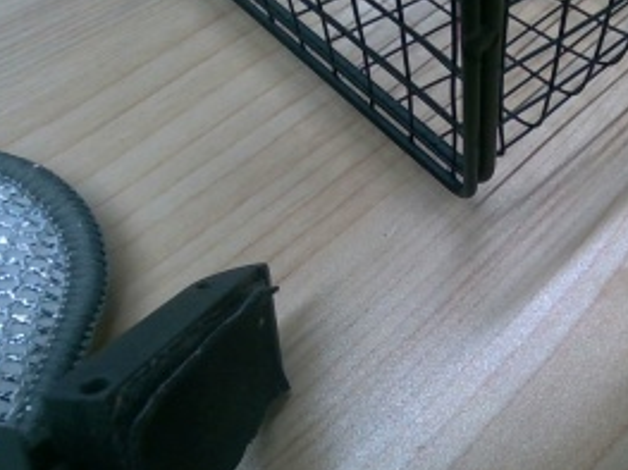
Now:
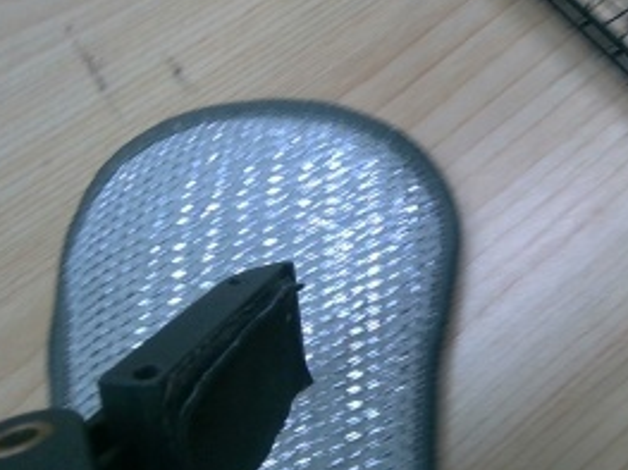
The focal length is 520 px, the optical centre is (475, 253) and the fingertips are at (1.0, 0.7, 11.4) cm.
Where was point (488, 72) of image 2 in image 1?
[201, 107]
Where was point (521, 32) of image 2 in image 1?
[248, 63]
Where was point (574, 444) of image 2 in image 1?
out of view
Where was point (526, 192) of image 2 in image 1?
[224, 237]
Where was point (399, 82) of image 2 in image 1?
[92, 122]
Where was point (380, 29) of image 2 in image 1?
[81, 67]
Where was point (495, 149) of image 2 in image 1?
[194, 190]
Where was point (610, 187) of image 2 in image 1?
[328, 226]
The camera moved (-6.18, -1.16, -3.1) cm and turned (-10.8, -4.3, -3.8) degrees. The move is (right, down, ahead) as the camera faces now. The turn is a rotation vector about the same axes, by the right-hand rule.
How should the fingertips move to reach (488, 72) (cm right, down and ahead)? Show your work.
Same point in image 1: (201, 107)
Lens distortion: small
Corrected for the turn = (201, 107) rotated by (10.8, 4.3, 3.8) degrees = (244, -16)
Parallax in x = 244 - 488 = -244 px
Pixels from centre = 244 - 475 = -231 px
Depth = (focal length × move right - pixels from centre × move ahead) / parallax = (520 × (-6.18) - (-231) × (-3.1)) / (-244) = (-3213.6 - 716.1) / (-244) = -3929.7 / (-244) = 16.1 cm
Right of the camera = (x - centre x) × depth / focal length = (488 - 475) × 16.1 / 520 = 0.4 cm
Down from the camera = (y - centre y) × depth / focal length = (72 - 253) × 16.1 / 520 = -5.6 cm
From the fingertips = (right, down, depth) - fingertips = (0.4, -5.6, 16.1) - (1.0, 0.7, 11.4) = (-0.6, -6.3, 4.7) cm
Between the fingers? no
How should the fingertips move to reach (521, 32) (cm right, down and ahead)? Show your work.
Same point in image 1: (248, 63)
Lens distortion: small
Corrected for the turn = (248, 63) rotated by (10.8, 4.3, 3.8) degrees = (291, -65)
Parallax in x = 291 - 521 = -230 px
Pixels from centre = 291 - 475 = -184 px
Depth = (focal length × move right - pixels from centre × move ahead) / parallax = (520 × (-6.18) - (-184) × (-3.1)) / (-230) = (-3213.6 - 570.4) / (-230) = -3784 / (-230) = 16.5 cm
Right of the camera = (x - centre x) × depth / focal length = (521 - 475) × 16.5 / 520 = 1.5 cm
Down from the camera = (y - centre y) × depth / focal length = (32 - 253) × 16.5 / 520 = -7.0 cm
From the fingertips = (right, down, depth) - fingertips = (1.5, -7.0, 16.5) - (1.0, 0.7, 11.4) = (0.5, -7.7, 5.1) cm
Between the fingers? no
